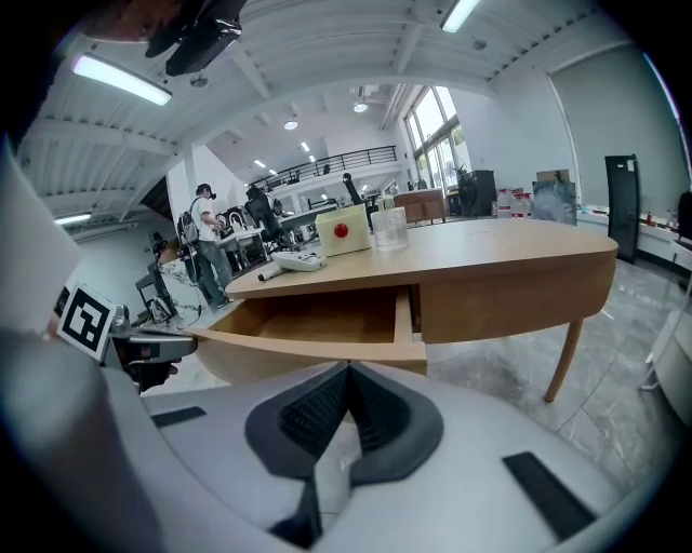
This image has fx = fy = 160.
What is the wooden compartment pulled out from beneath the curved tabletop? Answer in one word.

Drawer

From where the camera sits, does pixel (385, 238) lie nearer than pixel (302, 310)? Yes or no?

yes

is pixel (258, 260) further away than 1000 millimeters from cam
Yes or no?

yes

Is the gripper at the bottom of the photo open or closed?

The gripper is closed, with its tips together.

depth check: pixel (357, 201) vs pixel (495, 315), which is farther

pixel (357, 201)

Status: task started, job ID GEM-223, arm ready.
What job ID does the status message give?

GEM-223

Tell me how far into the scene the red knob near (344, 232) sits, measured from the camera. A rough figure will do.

approx. 340 millimeters

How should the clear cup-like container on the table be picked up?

Gently, by its sides

